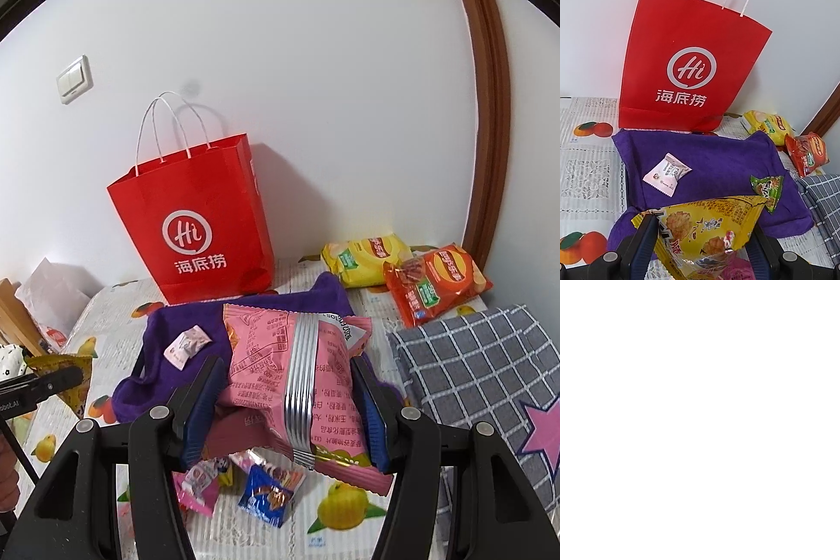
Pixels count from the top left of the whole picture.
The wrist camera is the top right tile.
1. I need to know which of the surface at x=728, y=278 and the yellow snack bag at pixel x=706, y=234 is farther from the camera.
The surface at x=728, y=278.
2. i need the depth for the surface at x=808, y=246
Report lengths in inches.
About 12.4 inches.
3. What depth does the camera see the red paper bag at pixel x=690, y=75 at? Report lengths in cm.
About 33.5 centimetres.
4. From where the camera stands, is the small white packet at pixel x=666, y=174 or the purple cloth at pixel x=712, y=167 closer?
The small white packet.
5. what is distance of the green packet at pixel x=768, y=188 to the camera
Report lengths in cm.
About 33.6 centimetres.
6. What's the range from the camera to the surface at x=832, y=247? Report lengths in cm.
About 31.2 centimetres.
